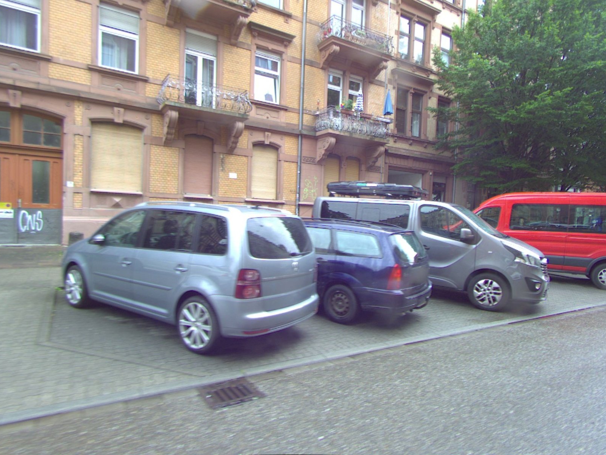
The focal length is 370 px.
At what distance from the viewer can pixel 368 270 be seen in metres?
5.35

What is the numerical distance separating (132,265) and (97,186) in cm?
857

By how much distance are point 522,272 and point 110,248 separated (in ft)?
22.1

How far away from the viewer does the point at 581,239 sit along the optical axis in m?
10.1

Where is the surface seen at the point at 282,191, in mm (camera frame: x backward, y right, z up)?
(-15568, -878, 1451)

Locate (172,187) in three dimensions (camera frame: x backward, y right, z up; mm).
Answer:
(-13217, -4654, 1378)

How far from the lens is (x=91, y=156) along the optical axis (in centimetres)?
1198

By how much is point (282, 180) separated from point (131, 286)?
11158mm

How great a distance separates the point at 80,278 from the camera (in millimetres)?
5411

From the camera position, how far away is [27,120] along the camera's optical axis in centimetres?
1275

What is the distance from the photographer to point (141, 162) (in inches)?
499

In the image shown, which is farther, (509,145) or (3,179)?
(509,145)

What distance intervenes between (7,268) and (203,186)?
7161 mm

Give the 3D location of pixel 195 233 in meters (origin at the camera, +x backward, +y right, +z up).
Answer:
(-4.33, -1.26, -0.06)

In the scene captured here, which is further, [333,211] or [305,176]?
[305,176]

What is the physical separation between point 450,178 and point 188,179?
14700mm

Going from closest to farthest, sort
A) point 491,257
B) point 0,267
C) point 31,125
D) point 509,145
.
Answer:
point 491,257, point 0,267, point 31,125, point 509,145

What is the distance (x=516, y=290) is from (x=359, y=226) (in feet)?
10.7

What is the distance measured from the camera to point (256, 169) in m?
15.1

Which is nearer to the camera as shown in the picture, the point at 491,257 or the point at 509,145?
the point at 491,257

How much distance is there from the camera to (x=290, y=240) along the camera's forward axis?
15.0 feet

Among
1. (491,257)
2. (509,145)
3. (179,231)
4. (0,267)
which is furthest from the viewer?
(509,145)

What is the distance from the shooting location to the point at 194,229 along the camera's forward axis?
4.20 meters
